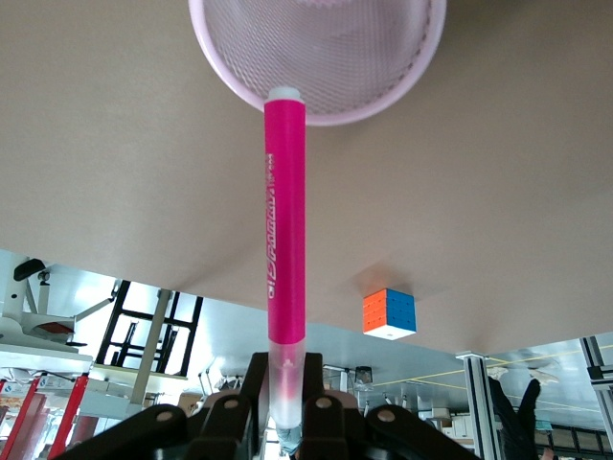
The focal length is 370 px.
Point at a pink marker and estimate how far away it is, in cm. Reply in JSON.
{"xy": [286, 220], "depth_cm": 13.0}
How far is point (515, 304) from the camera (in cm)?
62.8
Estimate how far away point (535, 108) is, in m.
0.268
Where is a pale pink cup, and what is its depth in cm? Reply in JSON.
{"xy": [316, 57], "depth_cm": 18.8}
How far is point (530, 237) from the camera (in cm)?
42.9
